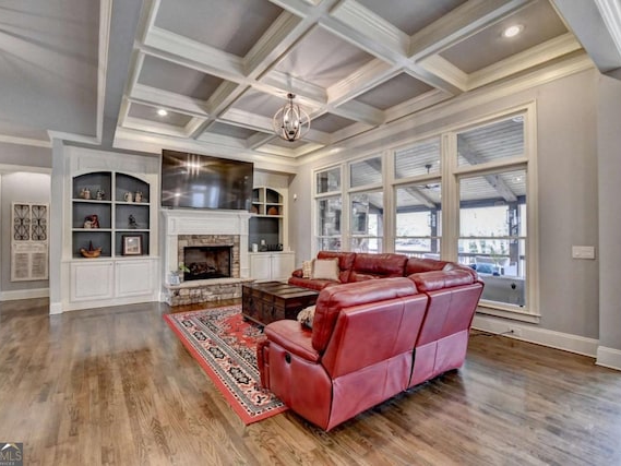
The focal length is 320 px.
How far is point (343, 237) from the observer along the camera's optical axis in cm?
650

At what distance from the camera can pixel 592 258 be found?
341 cm

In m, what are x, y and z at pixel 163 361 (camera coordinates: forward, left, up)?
(3.19, 1.50, -1.31)

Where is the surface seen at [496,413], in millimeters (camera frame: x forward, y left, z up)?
(2354, -1343, -1308)

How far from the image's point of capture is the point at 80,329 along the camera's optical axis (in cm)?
424

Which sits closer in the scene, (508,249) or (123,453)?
(123,453)

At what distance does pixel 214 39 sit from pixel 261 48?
0.49m

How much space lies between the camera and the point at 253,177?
24.1 ft

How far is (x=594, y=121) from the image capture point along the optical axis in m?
3.39

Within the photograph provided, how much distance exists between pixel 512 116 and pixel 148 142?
5694 mm

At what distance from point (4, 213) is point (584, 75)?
30.6 ft

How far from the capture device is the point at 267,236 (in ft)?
26.6

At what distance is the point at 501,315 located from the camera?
4.07 meters

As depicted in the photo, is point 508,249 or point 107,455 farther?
point 508,249

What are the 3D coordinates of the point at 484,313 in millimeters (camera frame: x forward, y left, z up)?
(4259, -2274, -1062)

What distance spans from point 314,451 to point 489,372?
1977 millimetres

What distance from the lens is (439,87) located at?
414 cm

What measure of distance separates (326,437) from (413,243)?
3.73 m

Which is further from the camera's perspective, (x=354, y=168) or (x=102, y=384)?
(x=354, y=168)

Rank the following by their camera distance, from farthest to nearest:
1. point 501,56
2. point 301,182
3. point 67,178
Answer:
1. point 301,182
2. point 67,178
3. point 501,56

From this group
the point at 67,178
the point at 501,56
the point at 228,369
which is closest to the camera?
the point at 228,369

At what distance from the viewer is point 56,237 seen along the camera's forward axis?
16.9ft

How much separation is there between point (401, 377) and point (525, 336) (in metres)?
2.36
